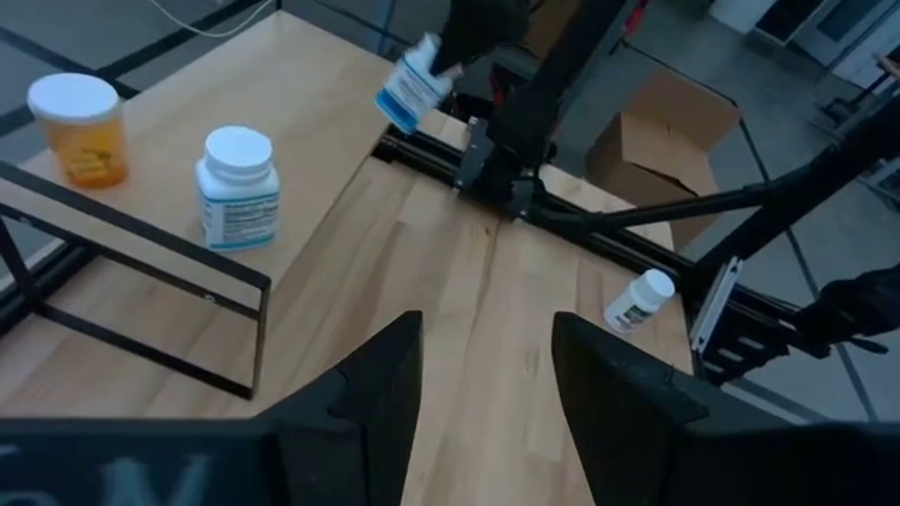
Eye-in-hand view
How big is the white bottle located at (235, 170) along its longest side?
8.9 centimetres
